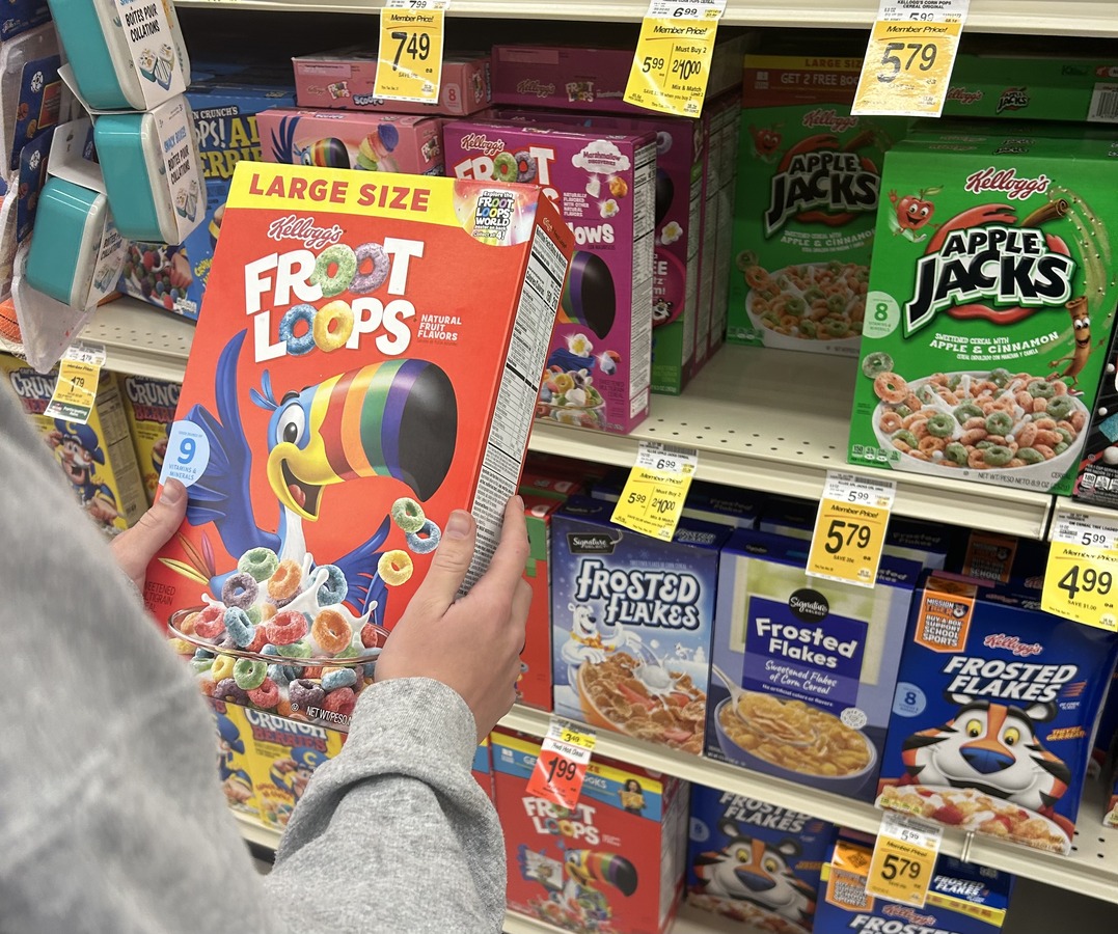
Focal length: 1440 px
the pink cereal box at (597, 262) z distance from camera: 52.5 in
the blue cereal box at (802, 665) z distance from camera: 56.4 in
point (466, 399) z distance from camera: 44.4 in
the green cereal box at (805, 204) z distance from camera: 58.6 in
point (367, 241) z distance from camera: 46.3 in
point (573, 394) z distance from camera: 55.4 in
